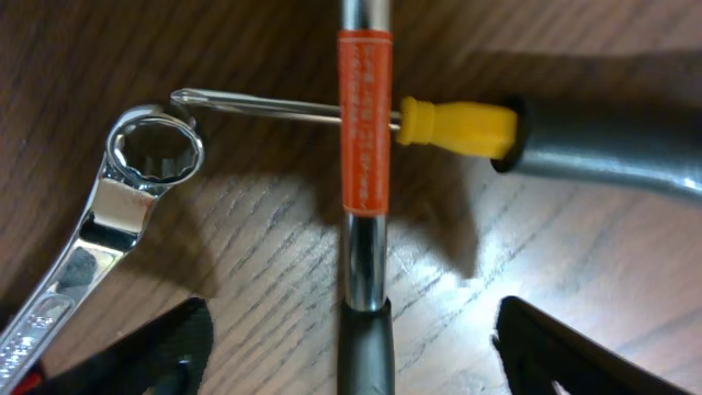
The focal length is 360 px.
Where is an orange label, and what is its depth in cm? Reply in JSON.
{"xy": [364, 44], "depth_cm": 6.7}
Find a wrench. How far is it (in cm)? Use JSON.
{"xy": [155, 151], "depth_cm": 8.1}
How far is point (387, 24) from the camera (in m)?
0.07
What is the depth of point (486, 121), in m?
0.07
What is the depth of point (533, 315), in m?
0.08
